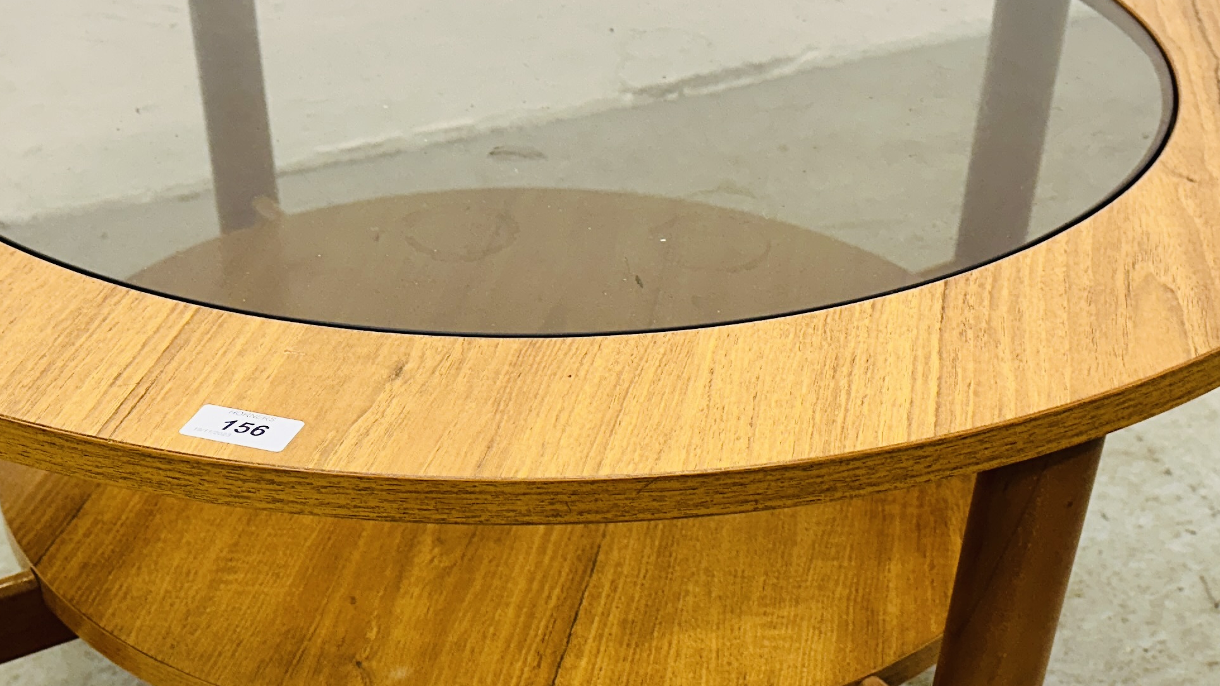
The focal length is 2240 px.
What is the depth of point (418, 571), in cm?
133.4
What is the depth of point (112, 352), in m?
1.021
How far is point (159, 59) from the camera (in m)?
1.383
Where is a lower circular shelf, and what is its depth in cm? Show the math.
Pixel: (494, 617)
Endpoints: (50, 602), (937, 632)
Apparent size = √((937 − 50)² + (632 − 602)²) = 888 px
Real size ≈ 50.9 cm
Distance = focal length × real size ÷ apparent size = 2240 × 50.9 ÷ 888 = 128.4 cm
